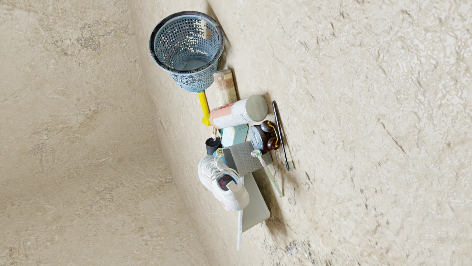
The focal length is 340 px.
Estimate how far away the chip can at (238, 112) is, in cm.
96.1
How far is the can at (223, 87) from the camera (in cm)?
106.4
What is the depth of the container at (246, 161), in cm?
98.2
